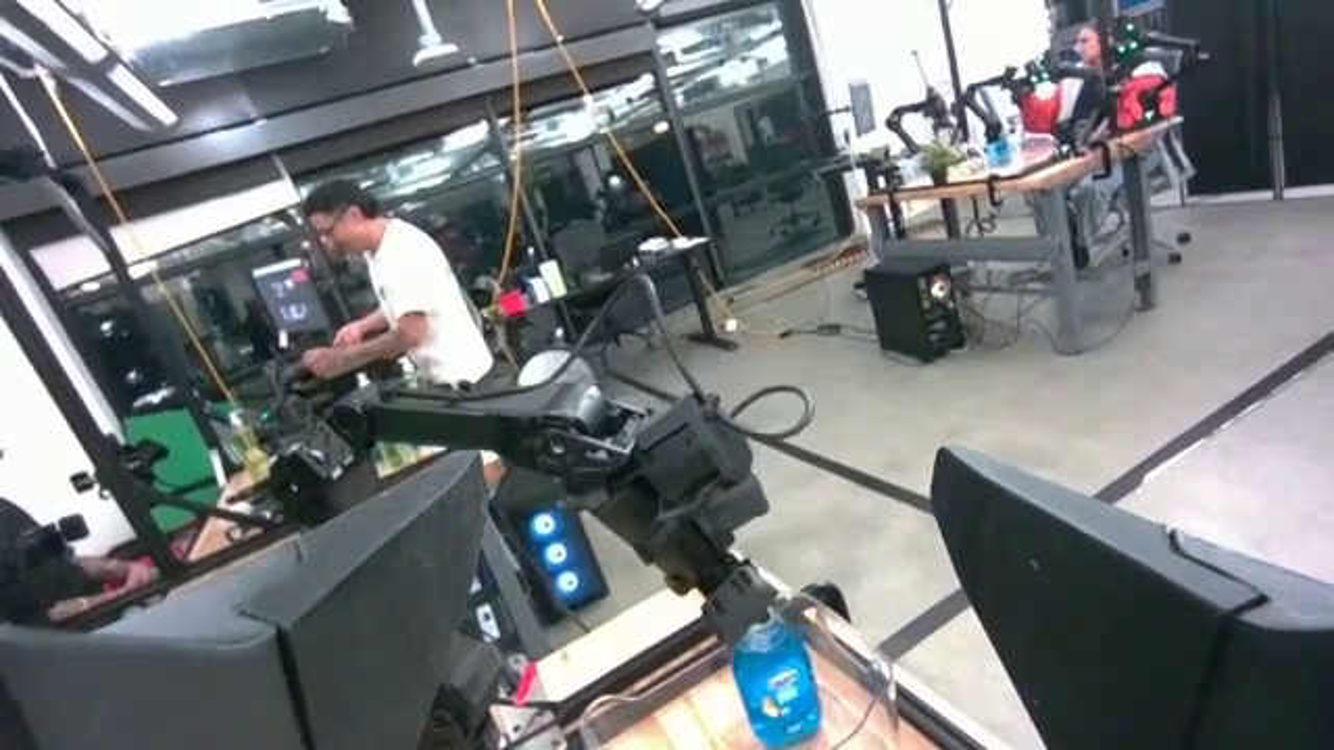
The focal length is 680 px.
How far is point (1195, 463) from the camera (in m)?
2.16
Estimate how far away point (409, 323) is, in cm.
224.8
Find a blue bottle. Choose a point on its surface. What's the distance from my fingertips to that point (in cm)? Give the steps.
Where the fingertips would meet: at (729, 484), depth ≈ 10.9 cm
Blue bottle: at (772, 659), depth ≈ 60.7 cm
Ahead = object depth − fingertip depth = 60.7 − 10.9 = 49.8 cm
Right of the fingertips ≈ 8.7 cm
Down from the fingertips ≈ 24.3 cm
Total distance = √(ahead² + right² + down²) = √(49.8² + 8.7² + 24.3²) = 56.1 cm
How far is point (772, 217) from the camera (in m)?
5.47
